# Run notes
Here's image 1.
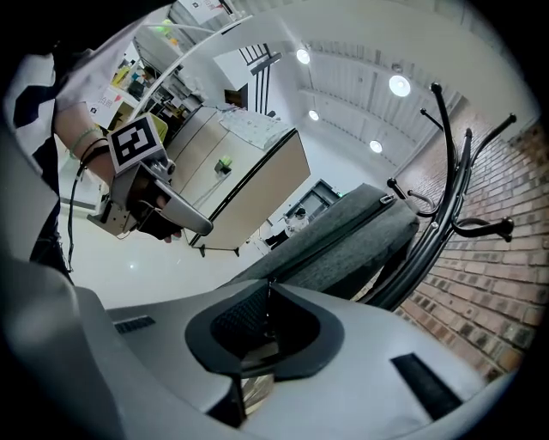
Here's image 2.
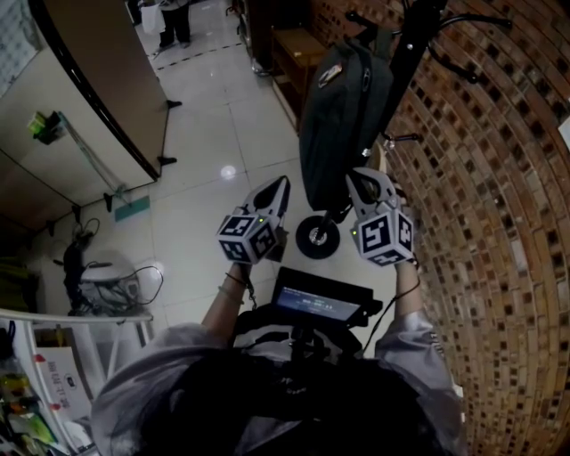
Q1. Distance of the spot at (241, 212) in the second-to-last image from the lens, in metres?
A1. 1.56 m

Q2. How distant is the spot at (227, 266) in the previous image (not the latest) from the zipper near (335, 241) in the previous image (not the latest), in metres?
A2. 1.86 m

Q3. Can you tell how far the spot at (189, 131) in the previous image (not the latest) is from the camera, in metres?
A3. 2.14 m

